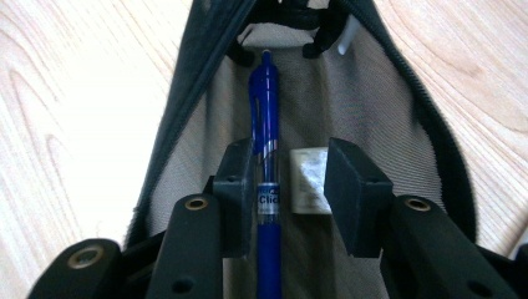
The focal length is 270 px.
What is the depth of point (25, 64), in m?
0.164
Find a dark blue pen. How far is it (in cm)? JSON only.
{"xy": [264, 75], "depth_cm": 14.7}
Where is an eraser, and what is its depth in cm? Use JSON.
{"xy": [306, 158], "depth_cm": 13.6}
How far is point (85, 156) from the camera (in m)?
0.152
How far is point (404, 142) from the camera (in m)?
0.150
